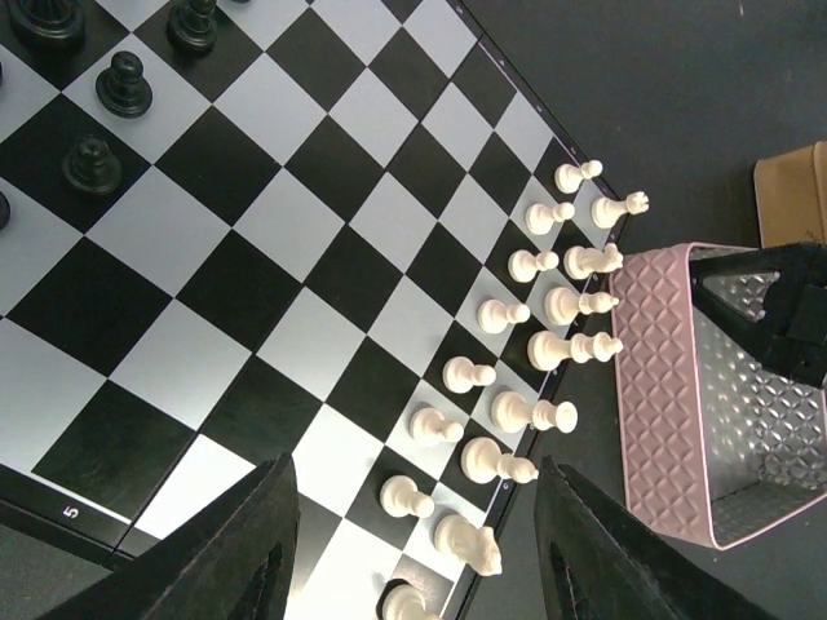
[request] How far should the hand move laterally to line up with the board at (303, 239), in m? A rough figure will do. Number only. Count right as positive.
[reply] -0.04
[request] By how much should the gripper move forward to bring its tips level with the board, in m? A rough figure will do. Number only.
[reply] 0.11
